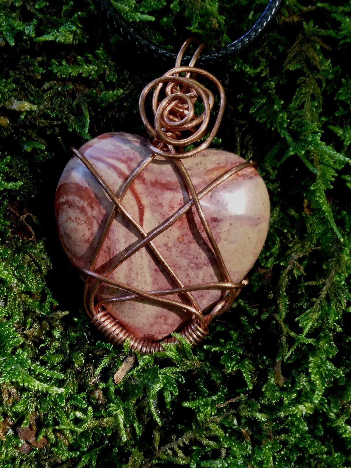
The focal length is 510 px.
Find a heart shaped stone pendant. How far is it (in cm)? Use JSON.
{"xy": [162, 220], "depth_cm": 8.1}
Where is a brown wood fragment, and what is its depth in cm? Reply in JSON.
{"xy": [124, 368], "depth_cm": 8.8}
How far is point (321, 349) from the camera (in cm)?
8.8
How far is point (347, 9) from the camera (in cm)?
8.5
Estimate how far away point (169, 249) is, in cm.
8.2
